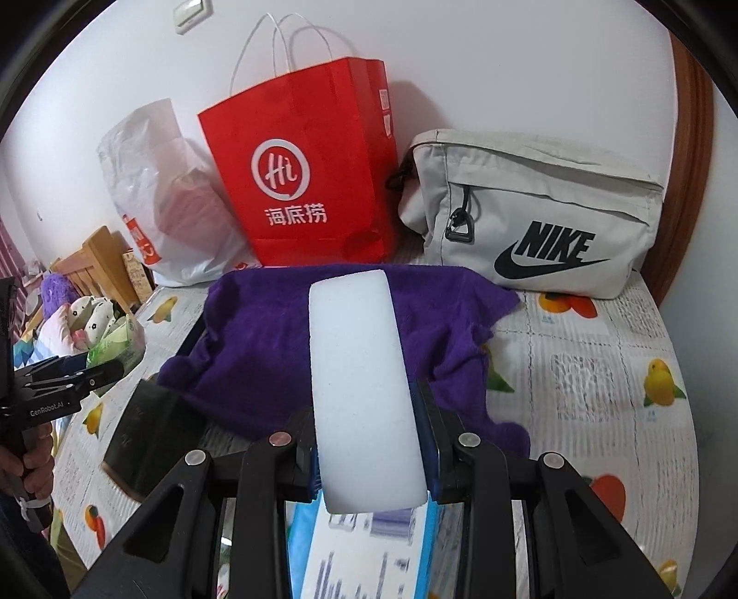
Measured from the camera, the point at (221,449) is 23.0 centimetres away.
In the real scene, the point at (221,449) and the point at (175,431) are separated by 5.0 centimetres, point to point.
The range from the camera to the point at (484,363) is 22.3 centimetres.
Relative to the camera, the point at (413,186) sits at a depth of 33.1 centimetres.
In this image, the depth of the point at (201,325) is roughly 32.0 centimetres.
